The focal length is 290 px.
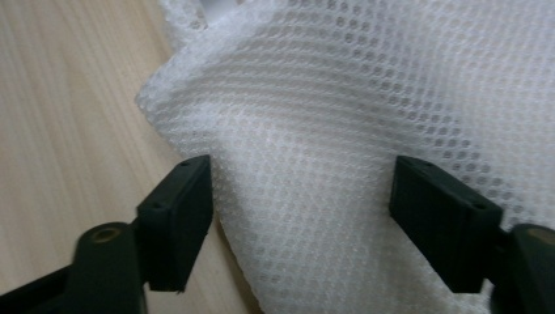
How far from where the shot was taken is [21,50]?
12.0cm

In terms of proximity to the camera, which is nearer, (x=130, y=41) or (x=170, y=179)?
(x=170, y=179)

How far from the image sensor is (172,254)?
0.063m

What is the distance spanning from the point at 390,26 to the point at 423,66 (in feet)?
0.067

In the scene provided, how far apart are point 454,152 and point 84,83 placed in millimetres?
146

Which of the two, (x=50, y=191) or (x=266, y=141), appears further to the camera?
(x=50, y=191)

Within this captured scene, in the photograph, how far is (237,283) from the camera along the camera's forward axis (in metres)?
0.111

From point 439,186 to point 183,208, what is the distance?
0.064 metres

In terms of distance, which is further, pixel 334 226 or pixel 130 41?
pixel 130 41

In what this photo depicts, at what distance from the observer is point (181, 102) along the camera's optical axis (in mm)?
91

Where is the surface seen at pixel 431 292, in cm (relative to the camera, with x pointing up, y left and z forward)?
(-4.3, -4.9, 8.9)

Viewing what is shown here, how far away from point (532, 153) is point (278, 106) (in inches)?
3.47

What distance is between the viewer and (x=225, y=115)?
0.309 ft

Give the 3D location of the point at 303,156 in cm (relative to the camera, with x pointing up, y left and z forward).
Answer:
(0.0, -0.9, 9.5)

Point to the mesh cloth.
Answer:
[340, 131]

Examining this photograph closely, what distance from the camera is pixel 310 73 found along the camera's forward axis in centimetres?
9.3

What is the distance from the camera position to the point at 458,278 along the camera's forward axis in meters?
0.067

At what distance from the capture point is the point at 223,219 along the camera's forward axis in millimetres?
95
